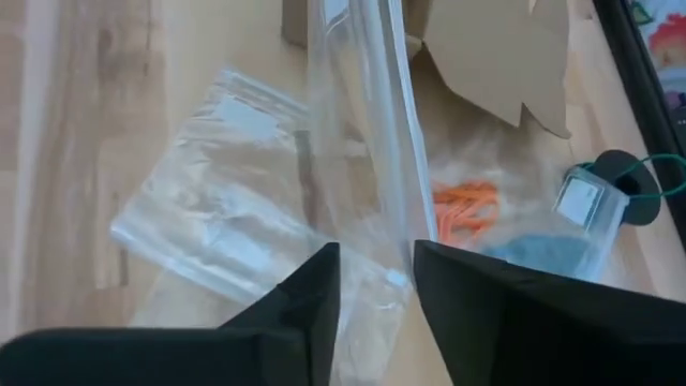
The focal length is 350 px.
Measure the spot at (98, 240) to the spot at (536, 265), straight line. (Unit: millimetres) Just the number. 289
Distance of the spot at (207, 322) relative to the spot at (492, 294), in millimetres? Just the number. 201
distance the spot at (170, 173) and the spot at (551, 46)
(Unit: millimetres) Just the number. 327
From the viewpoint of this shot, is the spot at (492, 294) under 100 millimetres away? yes
